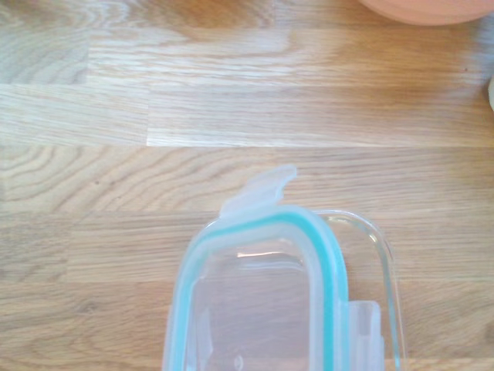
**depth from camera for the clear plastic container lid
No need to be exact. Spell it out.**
Thirteen inches

